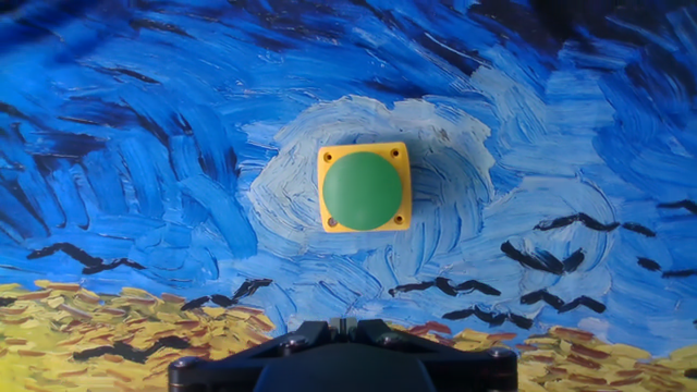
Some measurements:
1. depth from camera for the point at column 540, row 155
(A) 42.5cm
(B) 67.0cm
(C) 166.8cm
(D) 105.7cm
(A) 42.5cm
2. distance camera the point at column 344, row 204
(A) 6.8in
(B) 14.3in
(B) 14.3in
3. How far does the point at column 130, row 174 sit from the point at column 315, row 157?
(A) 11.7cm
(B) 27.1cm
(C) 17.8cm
(C) 17.8cm
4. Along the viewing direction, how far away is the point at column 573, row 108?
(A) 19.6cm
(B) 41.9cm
(B) 41.9cm
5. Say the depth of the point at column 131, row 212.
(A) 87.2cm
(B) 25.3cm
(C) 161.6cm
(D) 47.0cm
(D) 47.0cm
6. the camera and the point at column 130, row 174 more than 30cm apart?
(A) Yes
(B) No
(A) Yes
